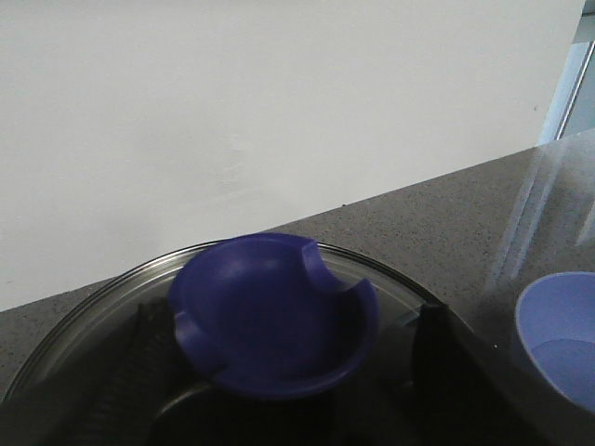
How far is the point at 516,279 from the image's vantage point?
442 mm

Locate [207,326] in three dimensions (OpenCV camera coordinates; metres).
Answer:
(-0.024, 0.033, 0.123)

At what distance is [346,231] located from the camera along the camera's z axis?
48.7 cm

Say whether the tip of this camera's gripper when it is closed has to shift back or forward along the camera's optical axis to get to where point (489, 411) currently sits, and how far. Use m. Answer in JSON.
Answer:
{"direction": "back", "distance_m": 0.039}

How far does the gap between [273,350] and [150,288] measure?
0.09 metres

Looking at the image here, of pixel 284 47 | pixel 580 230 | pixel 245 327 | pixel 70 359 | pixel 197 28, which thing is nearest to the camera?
pixel 245 327

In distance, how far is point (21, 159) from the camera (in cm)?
32.1

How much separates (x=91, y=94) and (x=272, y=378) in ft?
0.91

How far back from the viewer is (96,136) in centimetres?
33.9

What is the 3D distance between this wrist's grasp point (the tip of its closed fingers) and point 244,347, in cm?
1.6

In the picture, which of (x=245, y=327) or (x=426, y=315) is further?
(x=245, y=327)

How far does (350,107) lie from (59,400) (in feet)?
1.37

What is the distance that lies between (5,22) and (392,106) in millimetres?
347

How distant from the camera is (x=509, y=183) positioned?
1.951 ft

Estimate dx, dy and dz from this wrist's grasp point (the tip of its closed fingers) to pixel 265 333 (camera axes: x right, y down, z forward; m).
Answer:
(-0.009, 0.002, 0.010)

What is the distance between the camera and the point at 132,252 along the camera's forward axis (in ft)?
1.34

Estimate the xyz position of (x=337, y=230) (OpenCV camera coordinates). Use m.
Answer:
(0.043, 0.028, 0.488)

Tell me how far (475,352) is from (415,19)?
0.42 metres

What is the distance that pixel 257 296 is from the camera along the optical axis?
0.443ft

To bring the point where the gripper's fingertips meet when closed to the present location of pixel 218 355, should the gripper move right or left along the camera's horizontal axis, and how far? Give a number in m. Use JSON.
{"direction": "left", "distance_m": 0.020}

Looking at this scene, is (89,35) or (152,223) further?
(152,223)

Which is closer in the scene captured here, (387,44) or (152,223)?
(152,223)

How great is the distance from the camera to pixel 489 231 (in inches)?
19.90

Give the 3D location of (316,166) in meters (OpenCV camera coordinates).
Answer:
(0.019, -0.039, 0.476)

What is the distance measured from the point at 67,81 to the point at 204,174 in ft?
0.43

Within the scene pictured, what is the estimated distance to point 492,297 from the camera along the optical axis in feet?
1.37

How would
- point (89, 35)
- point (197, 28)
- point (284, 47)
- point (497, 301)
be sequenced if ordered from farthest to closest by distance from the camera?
1. point (497, 301)
2. point (284, 47)
3. point (197, 28)
4. point (89, 35)
